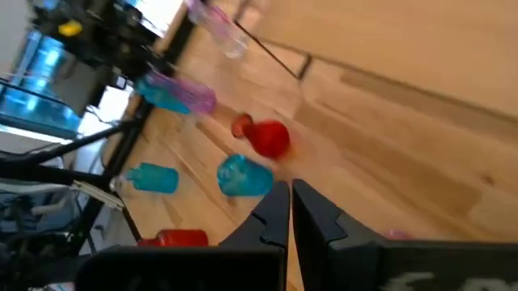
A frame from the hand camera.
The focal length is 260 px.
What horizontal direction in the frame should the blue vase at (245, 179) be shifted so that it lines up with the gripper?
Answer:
Right.
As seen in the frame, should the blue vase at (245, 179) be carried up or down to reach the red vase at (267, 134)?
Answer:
Up.
